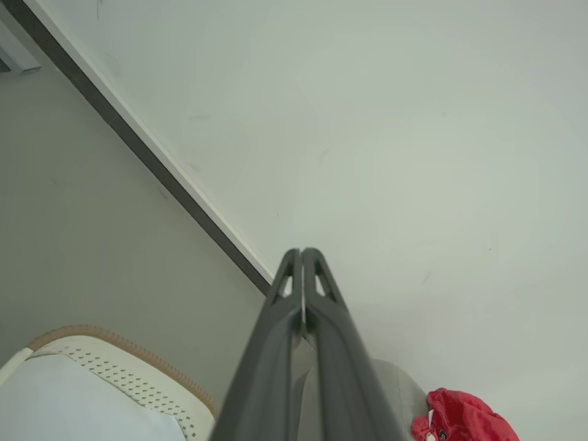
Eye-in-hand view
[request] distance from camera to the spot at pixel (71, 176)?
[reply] 54.2 centimeters
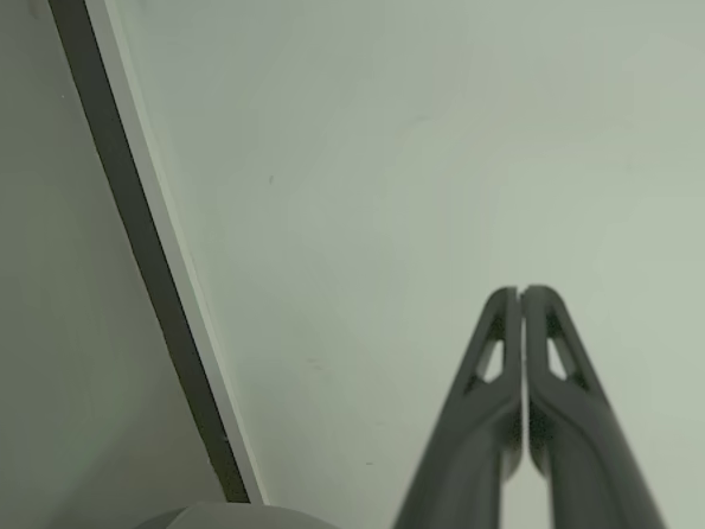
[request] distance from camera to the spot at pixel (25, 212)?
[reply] 66.6 centimeters
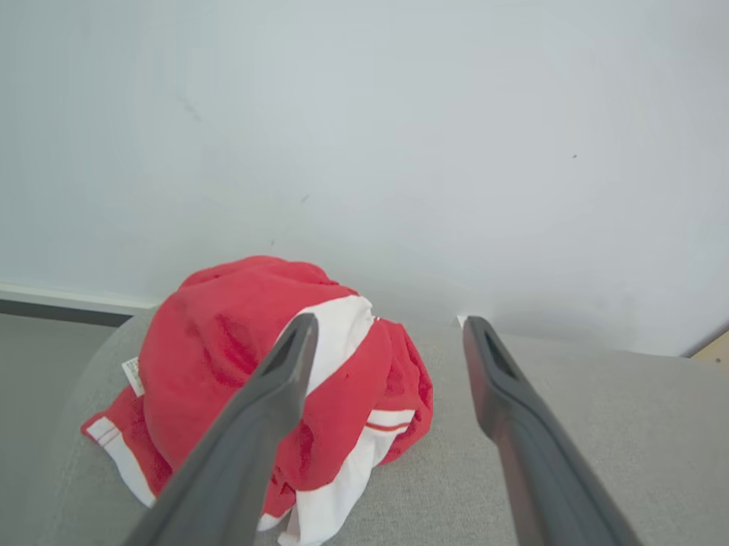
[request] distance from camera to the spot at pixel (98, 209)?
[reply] 50.8 centimeters
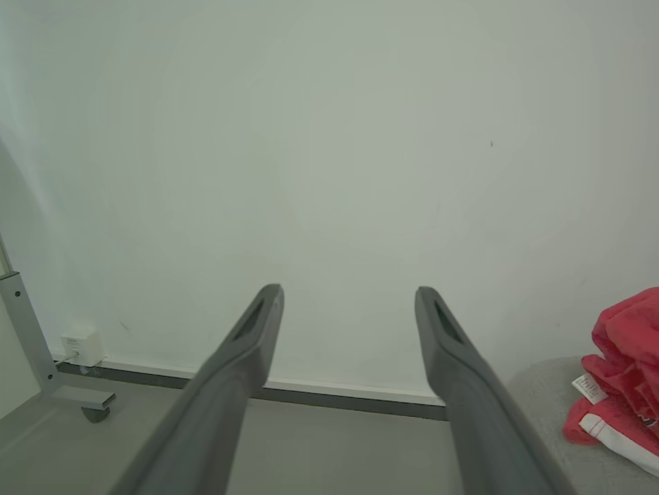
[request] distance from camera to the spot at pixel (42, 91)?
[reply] 75.9 centimeters
